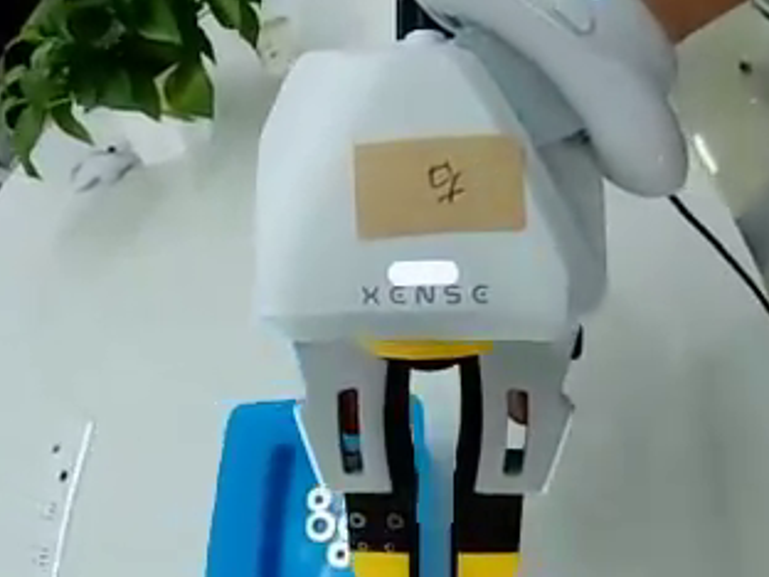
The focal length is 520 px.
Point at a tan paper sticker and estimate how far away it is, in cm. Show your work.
Location: (417, 186)
Edge pixels: (357, 190), (524, 182)
Size in the image = sqrt((524 - 357)^2 + (190 - 182)^2) = 167 px
True size: about 2.5 cm
Distance from the camera = focal length * true size / size in the image = 520 * 2.5 / 167 = 7.8 cm
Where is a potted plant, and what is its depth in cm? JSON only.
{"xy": [109, 50], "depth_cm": 41.4}
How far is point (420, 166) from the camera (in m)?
0.073
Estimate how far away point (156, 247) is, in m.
0.500
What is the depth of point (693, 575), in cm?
25.6
